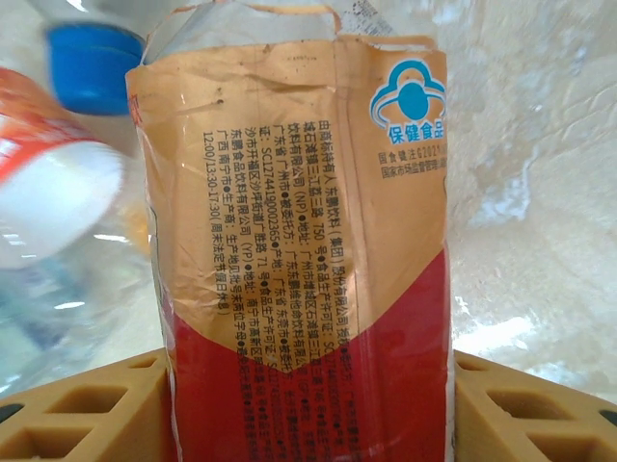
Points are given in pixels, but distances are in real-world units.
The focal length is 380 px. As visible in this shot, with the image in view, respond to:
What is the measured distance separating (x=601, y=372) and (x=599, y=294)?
30 millimetres

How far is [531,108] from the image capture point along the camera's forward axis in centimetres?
13.3

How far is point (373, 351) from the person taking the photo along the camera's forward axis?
0.059 meters

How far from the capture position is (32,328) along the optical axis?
0.604 feet

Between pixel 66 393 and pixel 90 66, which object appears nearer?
pixel 66 393

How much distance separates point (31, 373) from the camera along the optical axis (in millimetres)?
187

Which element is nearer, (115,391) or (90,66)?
(115,391)

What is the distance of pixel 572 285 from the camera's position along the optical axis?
138 mm

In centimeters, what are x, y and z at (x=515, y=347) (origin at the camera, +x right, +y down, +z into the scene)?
(8.0, 4.6, 14.5)

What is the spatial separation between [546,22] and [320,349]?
139 mm

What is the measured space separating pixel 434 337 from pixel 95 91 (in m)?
0.123

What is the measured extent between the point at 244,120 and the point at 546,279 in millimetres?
134

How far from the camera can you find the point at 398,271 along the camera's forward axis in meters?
0.059

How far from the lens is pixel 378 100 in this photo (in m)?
0.058

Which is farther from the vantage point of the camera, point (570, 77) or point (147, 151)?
point (570, 77)

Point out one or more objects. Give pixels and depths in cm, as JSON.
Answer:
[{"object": "blue cap", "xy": [94, 52], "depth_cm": 11.7}, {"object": "tan-and-red-labelled bottle", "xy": [299, 241], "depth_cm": 5.6}]

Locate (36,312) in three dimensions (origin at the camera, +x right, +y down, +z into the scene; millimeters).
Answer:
(-131, 41, 182)

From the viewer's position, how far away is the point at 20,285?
18.2 centimetres
